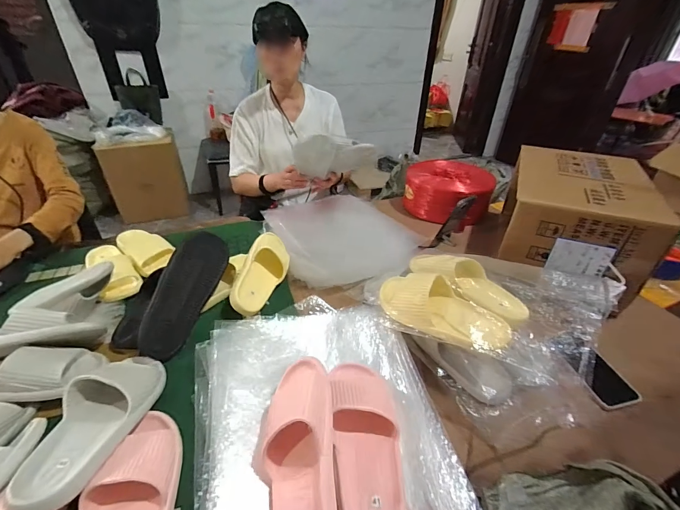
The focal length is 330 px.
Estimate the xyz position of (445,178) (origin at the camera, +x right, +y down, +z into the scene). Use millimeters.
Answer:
(333, -241, 1053)

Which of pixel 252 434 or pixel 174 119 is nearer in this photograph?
pixel 252 434

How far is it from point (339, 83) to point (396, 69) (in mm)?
423

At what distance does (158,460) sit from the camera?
0.465 meters

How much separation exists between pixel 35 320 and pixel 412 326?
2.183ft

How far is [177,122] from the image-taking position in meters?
2.168

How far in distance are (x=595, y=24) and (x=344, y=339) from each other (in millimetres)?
2647

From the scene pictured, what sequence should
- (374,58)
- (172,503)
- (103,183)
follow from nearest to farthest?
(172,503), (103,183), (374,58)

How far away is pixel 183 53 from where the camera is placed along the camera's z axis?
199.5 centimetres

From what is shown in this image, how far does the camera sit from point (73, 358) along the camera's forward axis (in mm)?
581

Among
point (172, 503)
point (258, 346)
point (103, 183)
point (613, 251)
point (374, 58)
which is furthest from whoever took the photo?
point (374, 58)

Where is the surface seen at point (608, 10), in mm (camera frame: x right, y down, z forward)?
(1609, -1466, 2001)

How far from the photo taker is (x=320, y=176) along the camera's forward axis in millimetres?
1027

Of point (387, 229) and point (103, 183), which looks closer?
point (387, 229)

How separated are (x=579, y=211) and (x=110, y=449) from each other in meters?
0.874

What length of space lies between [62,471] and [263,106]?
1.069m

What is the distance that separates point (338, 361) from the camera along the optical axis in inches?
23.62

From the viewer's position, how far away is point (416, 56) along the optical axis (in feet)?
7.647

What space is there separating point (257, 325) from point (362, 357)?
0.663 feet

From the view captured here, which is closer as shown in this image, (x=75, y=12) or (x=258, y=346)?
(x=258, y=346)

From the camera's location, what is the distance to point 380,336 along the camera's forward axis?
623 millimetres

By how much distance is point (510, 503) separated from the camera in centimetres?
45.2

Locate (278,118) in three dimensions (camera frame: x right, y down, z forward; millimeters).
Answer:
(-211, -468, 1145)
